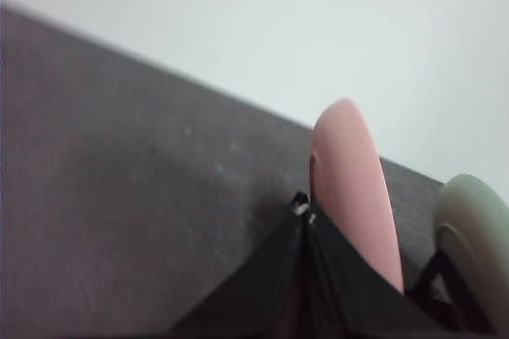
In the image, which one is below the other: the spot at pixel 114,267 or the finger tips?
the spot at pixel 114,267

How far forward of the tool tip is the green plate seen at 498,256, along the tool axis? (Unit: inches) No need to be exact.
6 in

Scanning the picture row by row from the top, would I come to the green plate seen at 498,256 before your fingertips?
no

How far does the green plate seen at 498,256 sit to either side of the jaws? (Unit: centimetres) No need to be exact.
right 14 cm

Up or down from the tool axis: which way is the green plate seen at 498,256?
down

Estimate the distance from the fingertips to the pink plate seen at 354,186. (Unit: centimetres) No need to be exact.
13 cm

